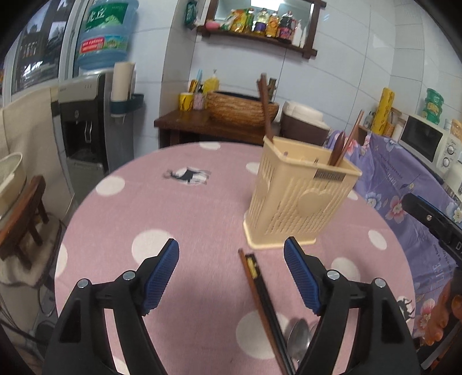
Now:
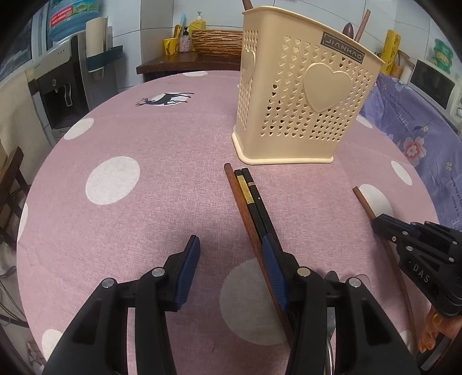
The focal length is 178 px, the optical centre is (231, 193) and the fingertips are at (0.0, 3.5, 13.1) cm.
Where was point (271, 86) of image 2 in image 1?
[276, 206]
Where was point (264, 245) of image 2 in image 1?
[263, 304]
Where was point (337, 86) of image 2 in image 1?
[320, 201]
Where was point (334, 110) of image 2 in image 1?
[317, 213]
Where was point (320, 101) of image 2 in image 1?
[308, 210]
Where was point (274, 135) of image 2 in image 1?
[273, 233]
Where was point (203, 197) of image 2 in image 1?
[224, 271]
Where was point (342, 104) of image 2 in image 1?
[323, 209]
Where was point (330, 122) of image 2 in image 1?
[314, 220]
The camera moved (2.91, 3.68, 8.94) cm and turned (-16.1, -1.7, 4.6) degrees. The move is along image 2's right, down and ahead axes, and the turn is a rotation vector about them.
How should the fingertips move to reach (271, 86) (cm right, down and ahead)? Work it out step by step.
Match in image 1: (276, 206)
Lens distortion: too large to triangulate
Estimated depth ≈ 11.9 cm
Right of the camera ≈ 3.2 cm
Down from the camera ≈ -8.5 cm
From the fingertips = (right, down, depth) - fingertips = (3.2, -8.5, 11.9) - (0.0, 3.5, 13.1) = (3.2, -12.0, -1.2) cm
Between the fingers? no
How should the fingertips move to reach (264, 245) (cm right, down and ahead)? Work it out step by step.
Match in image 1: (263, 304)
Lens distortion: too large to triangulate
Estimated depth ≈ 11.1 cm
Right of the camera ≈ 2.1 cm
Down from the camera ≈ 3.4 cm
From the fingertips = (right, down, depth) - fingertips = (2.1, 3.4, 11.1) - (0.0, 3.5, 13.1) = (2.1, -0.1, -2.0) cm
Between the fingers? maybe
